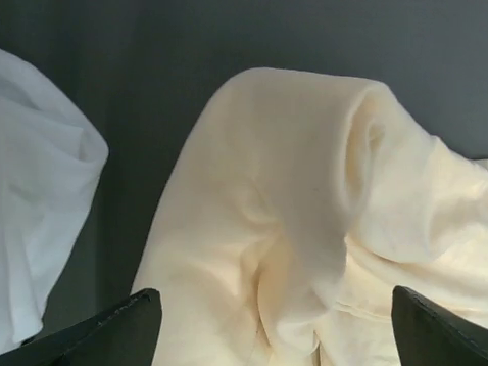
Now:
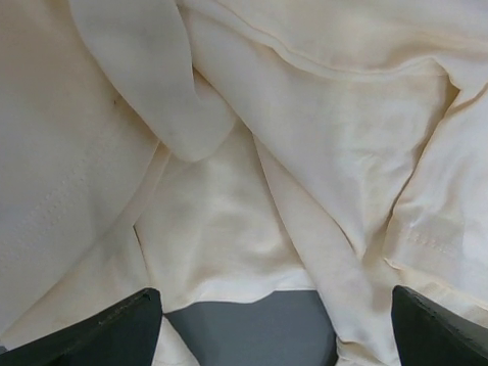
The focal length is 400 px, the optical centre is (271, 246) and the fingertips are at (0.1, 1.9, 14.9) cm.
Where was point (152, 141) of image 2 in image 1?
[269, 353]
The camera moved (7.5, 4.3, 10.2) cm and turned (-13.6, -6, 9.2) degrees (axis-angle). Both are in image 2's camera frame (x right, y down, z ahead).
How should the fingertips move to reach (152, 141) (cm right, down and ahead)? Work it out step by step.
Match in image 1: (269, 353)
Lens distortion: small
With the camera's turn undone = (269, 353) rotated by (13.6, 6, -9.2) degrees = (320, 252)
Shift in x = 320 - 152 = 168 px
Pixels from centre = 320 - 271 = 49 px
Depth = (focal length * move right - pixels from centre * move ahead) / shift = (400 * 7.5 - 49 * 10.2) / 168 = (3000 - 499.8) / 168 = 2500.2 / 168 = 14.9 cm
Right of the camera = (x - centre x) * depth / focal length = (152 - 271) * 14.9 / 400 = -4.4 cm
Down from the camera = (y - centre y) * depth / focal length = (141 - 246) * 14.9 / 400 = -3.9 cm
From the fingertips = (right, down, depth) - fingertips = (-4.4, -3.9, 14.9) - (0.1, 1.9, 14.9) = (-4.5, -5.8, 0.0) cm
Would the fingertips close on that exact spot? no
